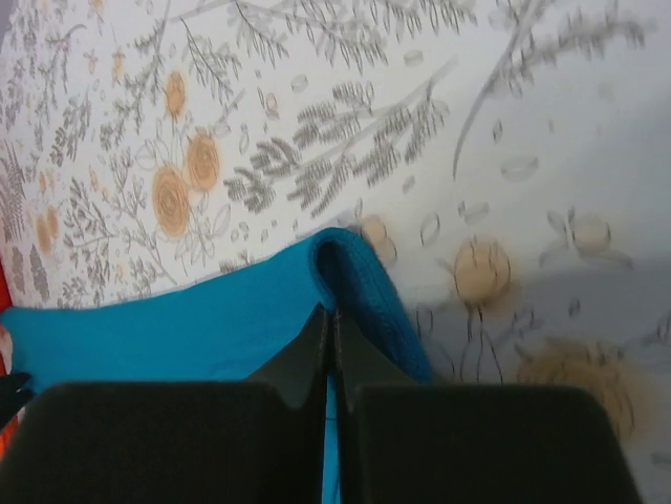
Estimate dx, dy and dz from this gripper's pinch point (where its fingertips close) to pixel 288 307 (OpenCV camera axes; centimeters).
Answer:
(-1.8, 0.2, 2.0)

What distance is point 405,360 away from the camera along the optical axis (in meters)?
0.132

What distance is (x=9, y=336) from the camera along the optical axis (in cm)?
60.0

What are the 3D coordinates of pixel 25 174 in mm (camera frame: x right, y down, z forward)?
(-308, -81, 404)

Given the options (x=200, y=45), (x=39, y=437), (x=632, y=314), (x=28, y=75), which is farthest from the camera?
(x=28, y=75)

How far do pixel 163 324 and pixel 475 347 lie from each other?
19.8 centimetres

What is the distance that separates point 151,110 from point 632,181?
0.221 meters

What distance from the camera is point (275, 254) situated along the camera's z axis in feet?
0.565

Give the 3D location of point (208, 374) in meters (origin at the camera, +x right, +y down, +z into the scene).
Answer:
(-0.070, 0.064, 0.225)

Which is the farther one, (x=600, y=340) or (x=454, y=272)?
(x=454, y=272)

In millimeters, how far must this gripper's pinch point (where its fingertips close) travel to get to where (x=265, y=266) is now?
41

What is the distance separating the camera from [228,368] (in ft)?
0.694

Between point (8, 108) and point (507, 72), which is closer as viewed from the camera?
point (507, 72)

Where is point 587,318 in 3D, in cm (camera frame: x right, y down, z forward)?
(6.2, 1.5, 10.0)

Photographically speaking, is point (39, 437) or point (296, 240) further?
point (296, 240)

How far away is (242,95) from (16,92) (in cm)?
34.6

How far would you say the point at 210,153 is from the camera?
0.630ft

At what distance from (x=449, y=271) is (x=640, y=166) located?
0.173ft

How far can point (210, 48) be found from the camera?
7.08 inches

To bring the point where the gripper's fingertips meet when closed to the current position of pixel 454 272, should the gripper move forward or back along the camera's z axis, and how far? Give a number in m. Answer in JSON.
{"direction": "back", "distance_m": 0.028}

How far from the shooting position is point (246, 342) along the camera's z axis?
19.6 cm

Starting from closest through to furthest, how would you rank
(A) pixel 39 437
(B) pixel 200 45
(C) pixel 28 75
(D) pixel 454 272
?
(A) pixel 39 437
(D) pixel 454 272
(B) pixel 200 45
(C) pixel 28 75

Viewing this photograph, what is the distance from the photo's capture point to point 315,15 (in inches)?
5.48

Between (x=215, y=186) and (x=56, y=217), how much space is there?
257mm

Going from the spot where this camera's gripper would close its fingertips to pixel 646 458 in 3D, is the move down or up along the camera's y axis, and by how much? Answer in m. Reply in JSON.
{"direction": "down", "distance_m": 0.029}

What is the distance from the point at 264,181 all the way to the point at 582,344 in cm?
12.5

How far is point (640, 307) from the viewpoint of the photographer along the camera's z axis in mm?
93
